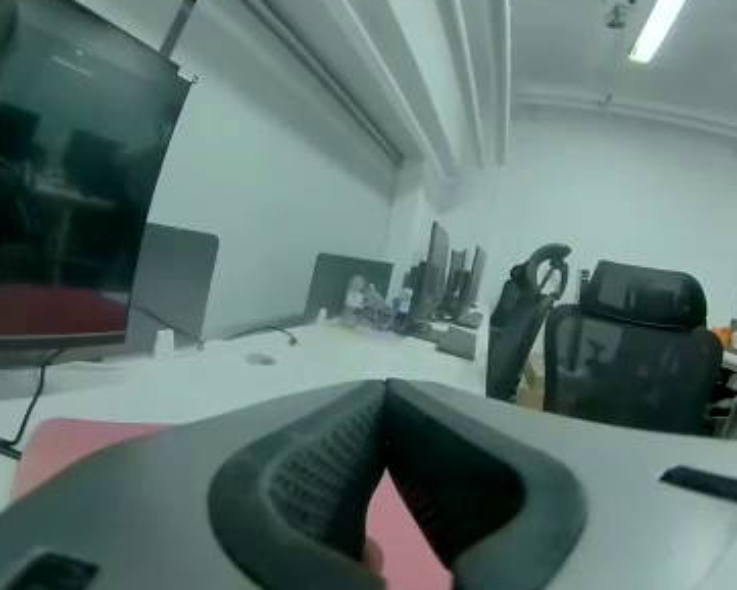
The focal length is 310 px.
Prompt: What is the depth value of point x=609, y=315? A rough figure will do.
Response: roughly 77 centimetres

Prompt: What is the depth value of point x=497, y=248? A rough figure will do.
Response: roughly 302 centimetres

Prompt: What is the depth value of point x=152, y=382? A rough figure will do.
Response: roughly 48 centimetres

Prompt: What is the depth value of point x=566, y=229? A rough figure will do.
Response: roughly 276 centimetres

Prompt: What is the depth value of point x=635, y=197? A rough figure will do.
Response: roughly 248 centimetres

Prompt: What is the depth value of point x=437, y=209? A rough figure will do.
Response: roughly 308 centimetres

